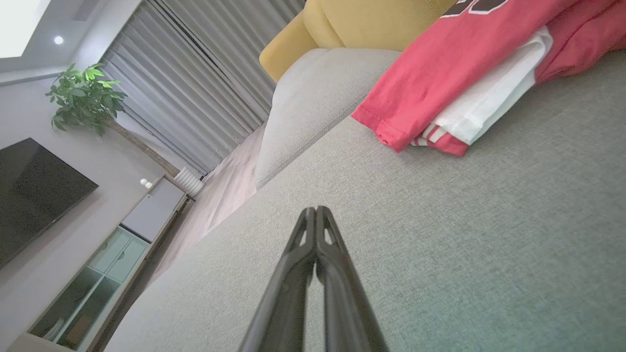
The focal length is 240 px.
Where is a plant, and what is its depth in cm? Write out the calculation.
Position in the image: (83, 98)
Edges: (57, 127), (106, 79)
Apparent size = sqrt((106 - 57)^2 + (127 - 79)^2) = 69 px
Physical size ≈ 78.8 cm
Distance from the camera = focal length * physical size / apparent size = 240 * 78.8 / 69 = 274.1 cm
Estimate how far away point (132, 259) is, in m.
2.044
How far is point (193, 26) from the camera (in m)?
3.047
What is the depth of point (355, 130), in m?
0.350
